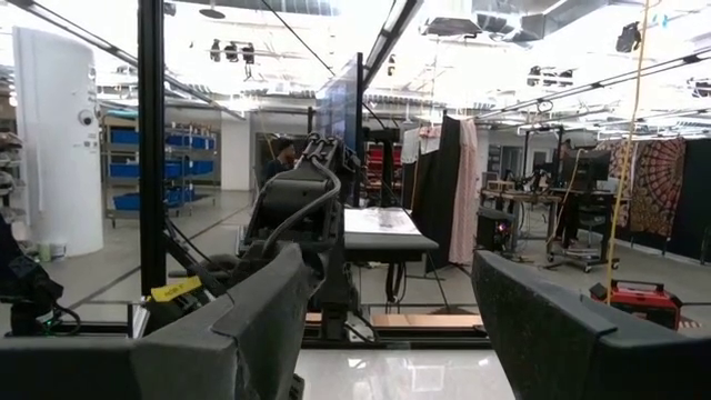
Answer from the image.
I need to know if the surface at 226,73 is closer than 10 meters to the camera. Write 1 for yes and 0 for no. 1
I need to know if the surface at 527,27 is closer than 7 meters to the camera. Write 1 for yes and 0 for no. 1
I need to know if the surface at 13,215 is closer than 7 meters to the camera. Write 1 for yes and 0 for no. 1
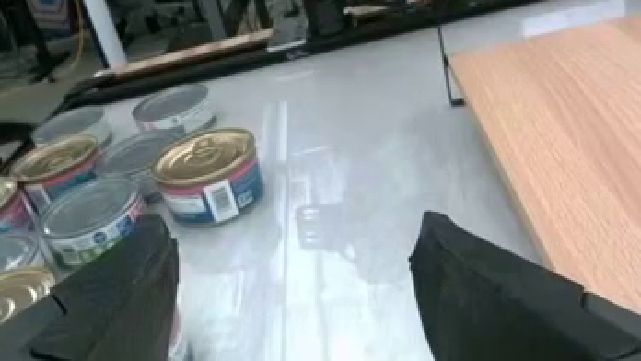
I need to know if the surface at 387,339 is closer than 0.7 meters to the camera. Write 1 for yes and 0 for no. 1
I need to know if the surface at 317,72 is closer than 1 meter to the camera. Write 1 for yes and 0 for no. 1
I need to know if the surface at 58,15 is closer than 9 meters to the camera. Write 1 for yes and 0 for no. 1
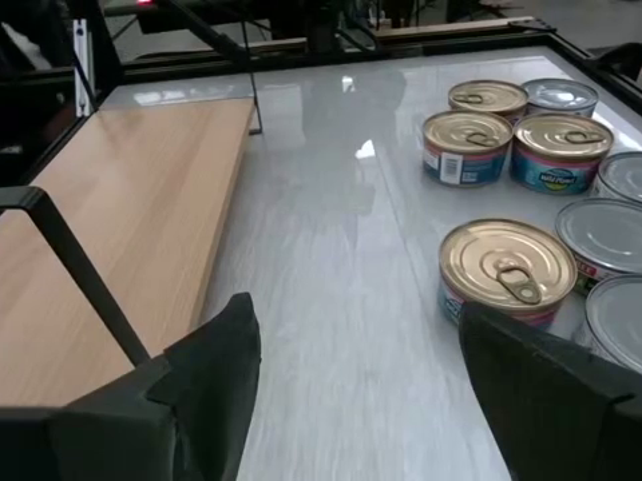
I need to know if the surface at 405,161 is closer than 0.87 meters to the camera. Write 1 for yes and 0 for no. 1
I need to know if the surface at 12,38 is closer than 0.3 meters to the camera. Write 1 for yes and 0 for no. 0
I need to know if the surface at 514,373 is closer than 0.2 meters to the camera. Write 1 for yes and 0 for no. 1
